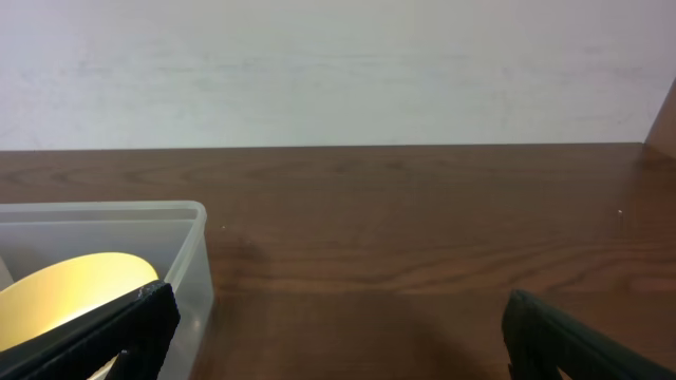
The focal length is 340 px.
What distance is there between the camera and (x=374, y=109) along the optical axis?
22.66 inches

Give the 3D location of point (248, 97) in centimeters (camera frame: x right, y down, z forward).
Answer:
(-14.2, -15.0, 56.6)

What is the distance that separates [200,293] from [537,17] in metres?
0.579

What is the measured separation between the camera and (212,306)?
1.030 ft

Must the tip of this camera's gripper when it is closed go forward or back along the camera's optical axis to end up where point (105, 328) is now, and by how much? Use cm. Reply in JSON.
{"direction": "back", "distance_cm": 2.4}

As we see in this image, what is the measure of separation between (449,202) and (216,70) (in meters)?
0.408

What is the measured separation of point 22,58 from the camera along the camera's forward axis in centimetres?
53.8

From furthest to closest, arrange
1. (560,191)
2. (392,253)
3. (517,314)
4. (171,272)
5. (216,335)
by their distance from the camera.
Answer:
(560,191)
(392,253)
(216,335)
(171,272)
(517,314)

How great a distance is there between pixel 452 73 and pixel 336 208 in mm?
298

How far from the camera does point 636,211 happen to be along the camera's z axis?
42.7 cm

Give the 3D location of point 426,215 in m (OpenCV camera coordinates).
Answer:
(0.114, 0.034, 0.427)

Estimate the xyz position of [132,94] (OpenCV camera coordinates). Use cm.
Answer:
(-33.6, -15.7, 56.5)

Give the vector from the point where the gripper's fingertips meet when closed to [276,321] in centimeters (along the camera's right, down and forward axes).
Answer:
(-5.1, 8.1, 20.4)

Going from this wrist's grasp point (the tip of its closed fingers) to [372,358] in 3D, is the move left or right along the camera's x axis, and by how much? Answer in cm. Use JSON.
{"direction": "right", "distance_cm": 2.9}

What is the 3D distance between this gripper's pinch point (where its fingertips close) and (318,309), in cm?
22.7

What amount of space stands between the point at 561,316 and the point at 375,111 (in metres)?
0.526

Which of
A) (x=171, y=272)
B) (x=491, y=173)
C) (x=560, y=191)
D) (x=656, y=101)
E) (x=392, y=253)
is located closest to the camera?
(x=171, y=272)

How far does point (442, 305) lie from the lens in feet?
1.013

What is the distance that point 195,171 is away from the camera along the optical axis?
0.543 m

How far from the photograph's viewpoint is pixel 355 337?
0.928 feet

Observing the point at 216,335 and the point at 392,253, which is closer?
the point at 216,335

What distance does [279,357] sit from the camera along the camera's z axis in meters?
0.269

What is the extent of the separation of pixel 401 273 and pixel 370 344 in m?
0.087

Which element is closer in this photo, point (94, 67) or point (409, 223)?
point (409, 223)

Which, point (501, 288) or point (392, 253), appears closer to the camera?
point (501, 288)

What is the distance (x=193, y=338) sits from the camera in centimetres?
27.1

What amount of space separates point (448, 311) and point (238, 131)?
1.476 ft
